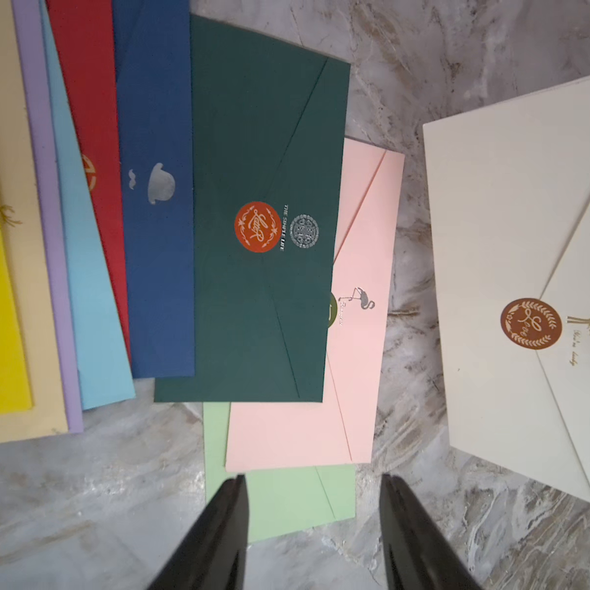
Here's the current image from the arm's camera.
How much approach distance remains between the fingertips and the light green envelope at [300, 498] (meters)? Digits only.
0.094
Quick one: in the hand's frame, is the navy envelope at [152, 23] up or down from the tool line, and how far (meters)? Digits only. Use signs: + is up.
0.138
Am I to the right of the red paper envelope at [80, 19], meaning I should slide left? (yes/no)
Yes
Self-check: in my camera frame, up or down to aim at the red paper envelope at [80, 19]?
up
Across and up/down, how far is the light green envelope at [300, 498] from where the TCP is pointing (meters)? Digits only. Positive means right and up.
[-0.012, -0.141]
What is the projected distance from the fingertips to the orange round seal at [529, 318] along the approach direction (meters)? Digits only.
0.100
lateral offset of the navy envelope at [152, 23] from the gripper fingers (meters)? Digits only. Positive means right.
-0.095
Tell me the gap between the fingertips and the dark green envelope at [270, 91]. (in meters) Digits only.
0.220
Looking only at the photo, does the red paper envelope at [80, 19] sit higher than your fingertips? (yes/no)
Yes
